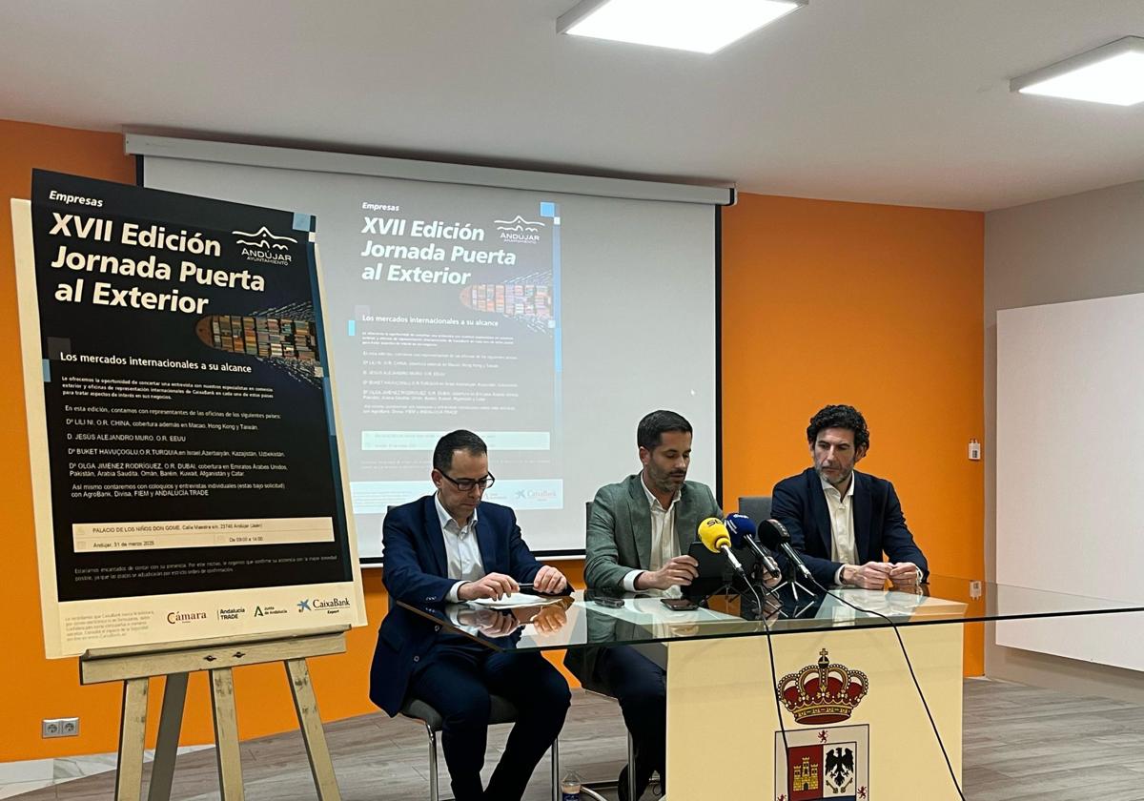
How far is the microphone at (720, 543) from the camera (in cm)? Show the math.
Edge pixels: (718, 518), (739, 574)
Actual size parallel to the image plane ≈ 16.6 cm
Apparent size = √((739 − 718)² + (574 − 518)²) = 60 px
Focal length ≈ 1180 px
Distance = focal length × actual size / apparent size = 1180 × 16.6 / 60 = 326.5 cm
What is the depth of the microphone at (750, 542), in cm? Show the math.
Edge pixels: (739, 513), (774, 577)
Actual size parallel to the image plane ≈ 20.1 cm
Apparent size = √((774 − 739)² + (577 − 513)²) = 73 px
Distance = focal length × actual size / apparent size = 1180 × 20.1 / 73 = 324.9 cm
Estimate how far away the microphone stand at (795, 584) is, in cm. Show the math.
Edge pixels: (785, 558), (801, 618)
Actual size parallel to the image plane ≈ 18.0 cm
Apparent size = √((801 − 785)² + (618 − 558)²) = 62 px
Distance = focal length × actual size / apparent size = 1180 × 18.0 / 62 = 342.6 cm
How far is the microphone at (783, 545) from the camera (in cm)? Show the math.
Edge pixels: (758, 527), (812, 577)
Actual size parallel to the image plane ≈ 20.8 cm
Apparent size = √((812 − 758)² + (577 − 527)²) = 74 px
Distance = focal length × actual size / apparent size = 1180 × 20.8 / 74 = 331.7 cm
